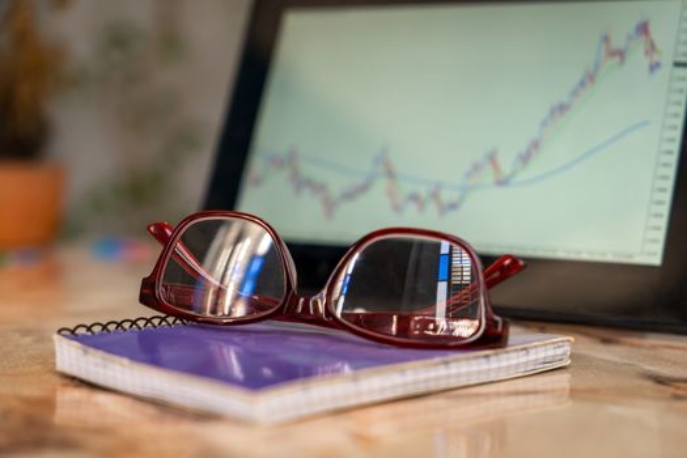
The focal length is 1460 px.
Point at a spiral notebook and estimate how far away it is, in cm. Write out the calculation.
Location: (281, 364)
Endpoints: (58, 360), (564, 364)
Apparent size = sqrt((564 - 58)**2 + (364 - 360)**2) = 506 px
Actual size ~ 18.4 cm
Depth = focal length * actual size / apparent size = 1460 * 18.4 / 506 = 53.1 cm
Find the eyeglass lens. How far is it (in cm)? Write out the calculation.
Location: (411, 289)
Endpoints: (335, 284), (482, 295)
Apparent size = sqrt((482 - 335)**2 + (295 - 284)**2) = 147 px
Actual size ~ 5.8 cm
Depth = focal length * actual size / apparent size = 1460 * 5.8 / 147 = 57.6 cm
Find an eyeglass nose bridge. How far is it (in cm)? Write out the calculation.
Location: (308, 306)
Endpoints: (288, 304), (325, 309)
Apparent size = sqrt((325 - 288)**2 + (309 - 304)**2) = 37 px
Actual size ~ 1.5 cm
Depth = focal length * actual size / apparent size = 1460 * 1.5 / 37 = 59.2 cm
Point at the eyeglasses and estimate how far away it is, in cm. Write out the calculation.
Location: (352, 295)
Endpoints: (156, 266), (488, 297)
Apparent size = sqrt((488 - 156)**2 + (297 - 266)**2) = 333 px
Actual size ~ 13.3 cm
Depth = focal length * actual size / apparent size = 1460 * 13.3 / 333 = 58.3 cm
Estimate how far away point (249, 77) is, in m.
0.83
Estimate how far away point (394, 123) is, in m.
0.78
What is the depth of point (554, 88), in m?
0.73
